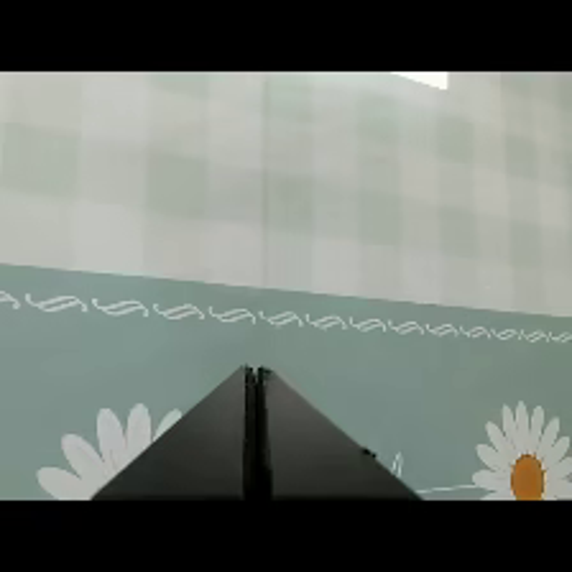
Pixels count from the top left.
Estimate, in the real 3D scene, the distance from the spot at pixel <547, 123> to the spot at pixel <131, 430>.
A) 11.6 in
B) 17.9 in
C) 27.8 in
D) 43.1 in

B) 17.9 in

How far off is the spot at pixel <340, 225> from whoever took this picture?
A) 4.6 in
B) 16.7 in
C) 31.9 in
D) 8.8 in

B) 16.7 in

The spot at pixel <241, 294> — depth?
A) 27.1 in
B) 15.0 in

B) 15.0 in

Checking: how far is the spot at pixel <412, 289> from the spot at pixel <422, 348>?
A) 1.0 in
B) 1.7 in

B) 1.7 in

